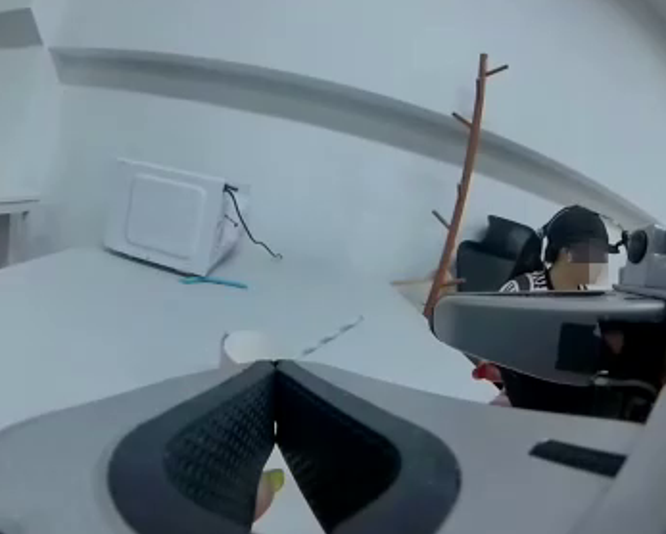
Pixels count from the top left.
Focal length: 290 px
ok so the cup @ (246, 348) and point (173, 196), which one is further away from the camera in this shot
point (173, 196)
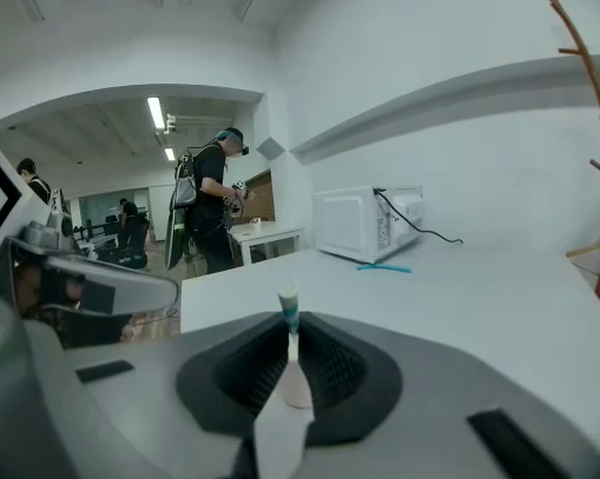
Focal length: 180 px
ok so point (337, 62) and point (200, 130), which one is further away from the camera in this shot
point (200, 130)
